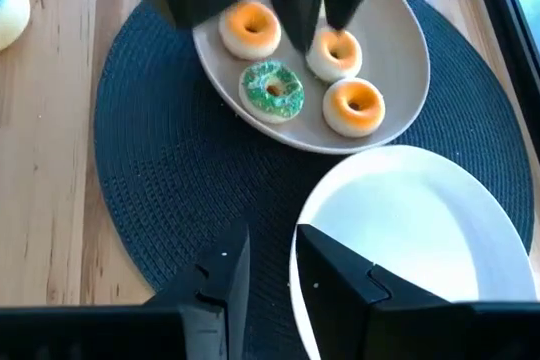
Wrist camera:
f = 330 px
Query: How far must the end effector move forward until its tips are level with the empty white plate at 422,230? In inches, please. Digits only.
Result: 5.1
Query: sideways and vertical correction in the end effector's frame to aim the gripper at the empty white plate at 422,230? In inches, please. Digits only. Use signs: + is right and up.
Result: +5.1, -2.8
